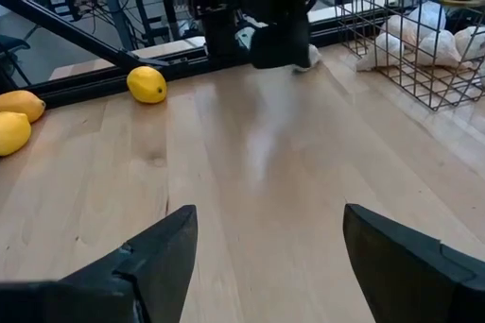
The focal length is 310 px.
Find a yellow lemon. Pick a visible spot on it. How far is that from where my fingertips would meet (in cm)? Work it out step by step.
Where the fingertips would meet: at (268, 222), depth ≈ 10.9 cm
Yellow lemon: at (3, 132), depth ≈ 39.6 cm
Forward = object depth − fingertip depth = 39.6 − 10.9 = 28.7 cm
Right of the fingertips ≈ -31.7 cm
Down from the fingertips ≈ -6.7 cm
Total distance = √(forward² + right² + down²) = √(28.7² + (-31.7)² + (-6.7)²) = 43.3 cm
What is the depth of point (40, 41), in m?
2.16
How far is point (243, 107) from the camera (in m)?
0.42
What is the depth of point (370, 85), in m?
0.41
